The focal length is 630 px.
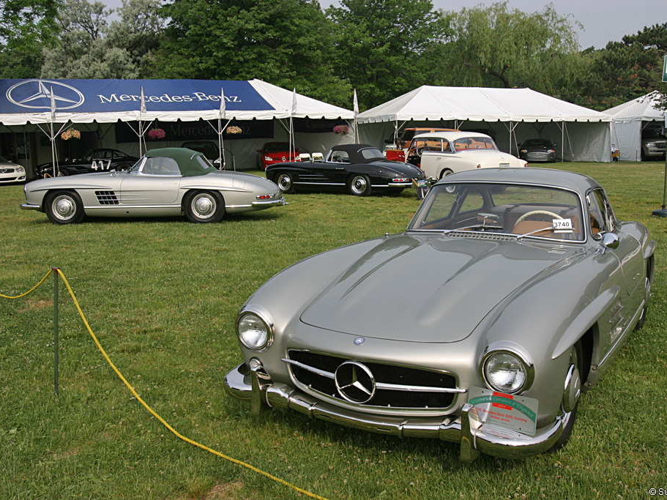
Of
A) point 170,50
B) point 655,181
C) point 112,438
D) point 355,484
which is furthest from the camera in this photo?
point 170,50

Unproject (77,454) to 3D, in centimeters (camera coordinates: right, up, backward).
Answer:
(-140, -112, -348)

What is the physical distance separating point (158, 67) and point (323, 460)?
4086 centimetres

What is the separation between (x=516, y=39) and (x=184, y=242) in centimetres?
3866

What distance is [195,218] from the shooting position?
39.2 feet

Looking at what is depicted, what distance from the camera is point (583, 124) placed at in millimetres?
34601

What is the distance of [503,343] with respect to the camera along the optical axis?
2.92 metres

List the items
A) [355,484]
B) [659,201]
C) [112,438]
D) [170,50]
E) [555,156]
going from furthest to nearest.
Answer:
[170,50]
[555,156]
[659,201]
[112,438]
[355,484]

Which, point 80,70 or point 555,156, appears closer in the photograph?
point 555,156

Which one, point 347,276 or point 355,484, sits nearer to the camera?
point 355,484

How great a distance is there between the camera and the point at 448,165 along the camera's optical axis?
1828 centimetres

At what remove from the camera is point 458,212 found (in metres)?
4.93

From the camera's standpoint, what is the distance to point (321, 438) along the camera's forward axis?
3.55 meters

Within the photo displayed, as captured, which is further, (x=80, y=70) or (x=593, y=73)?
(x=593, y=73)

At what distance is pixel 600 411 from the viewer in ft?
12.4

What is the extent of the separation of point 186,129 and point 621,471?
2905 cm

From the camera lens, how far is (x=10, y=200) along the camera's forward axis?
57.4 ft

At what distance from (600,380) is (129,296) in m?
4.64

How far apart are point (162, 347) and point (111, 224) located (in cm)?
774

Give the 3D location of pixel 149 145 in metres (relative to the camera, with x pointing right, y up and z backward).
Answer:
(-8.70, 4.96, -30.07)

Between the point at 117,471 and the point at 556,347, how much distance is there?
7.60 feet

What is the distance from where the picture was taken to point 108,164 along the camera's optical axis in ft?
77.6

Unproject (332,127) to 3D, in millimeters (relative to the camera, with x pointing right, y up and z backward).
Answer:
(-34, 6247, -32070)
